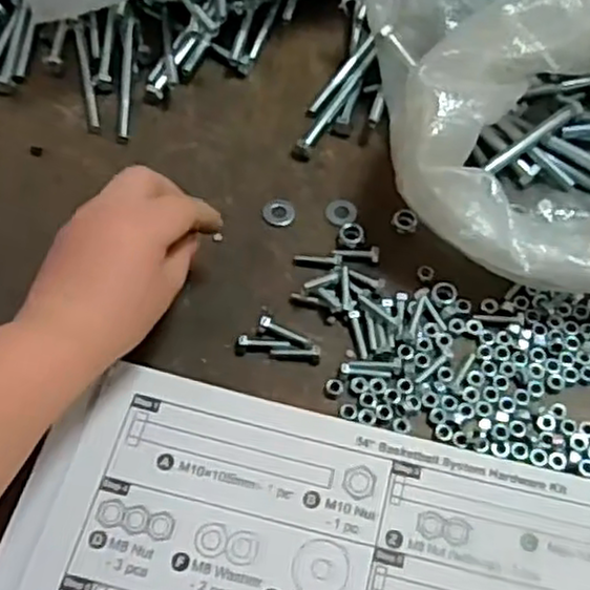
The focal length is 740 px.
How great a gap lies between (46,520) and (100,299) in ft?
0.38

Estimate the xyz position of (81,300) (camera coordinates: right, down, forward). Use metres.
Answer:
(-0.100, 0.003, 0.353)

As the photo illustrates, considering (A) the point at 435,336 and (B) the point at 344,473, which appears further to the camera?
(A) the point at 435,336

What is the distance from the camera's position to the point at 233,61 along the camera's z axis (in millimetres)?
534

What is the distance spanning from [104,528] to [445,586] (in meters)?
0.17

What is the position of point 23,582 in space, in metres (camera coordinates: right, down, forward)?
(-0.131, 0.139, 0.359)

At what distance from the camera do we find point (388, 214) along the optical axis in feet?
1.55

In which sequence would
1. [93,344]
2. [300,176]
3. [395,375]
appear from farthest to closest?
[300,176], [395,375], [93,344]

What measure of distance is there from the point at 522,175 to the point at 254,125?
7.33 inches

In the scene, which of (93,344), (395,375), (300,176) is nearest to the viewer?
(93,344)

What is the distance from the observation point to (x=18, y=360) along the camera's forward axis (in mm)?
335

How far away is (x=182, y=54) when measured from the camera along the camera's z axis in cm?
53.3

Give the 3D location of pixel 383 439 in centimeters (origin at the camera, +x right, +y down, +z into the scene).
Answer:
(4.9, 7.9, 39.7)

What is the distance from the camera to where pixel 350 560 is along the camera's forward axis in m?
0.37

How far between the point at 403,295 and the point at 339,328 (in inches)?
1.71

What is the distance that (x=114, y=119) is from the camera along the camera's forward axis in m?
0.52

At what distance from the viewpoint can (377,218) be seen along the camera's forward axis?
0.47 m

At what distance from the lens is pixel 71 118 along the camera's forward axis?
52.7 centimetres

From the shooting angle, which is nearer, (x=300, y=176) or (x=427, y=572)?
(x=427, y=572)

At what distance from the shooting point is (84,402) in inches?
15.91

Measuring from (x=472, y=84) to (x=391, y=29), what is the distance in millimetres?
105

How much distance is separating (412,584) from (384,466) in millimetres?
61

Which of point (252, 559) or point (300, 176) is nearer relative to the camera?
point (252, 559)
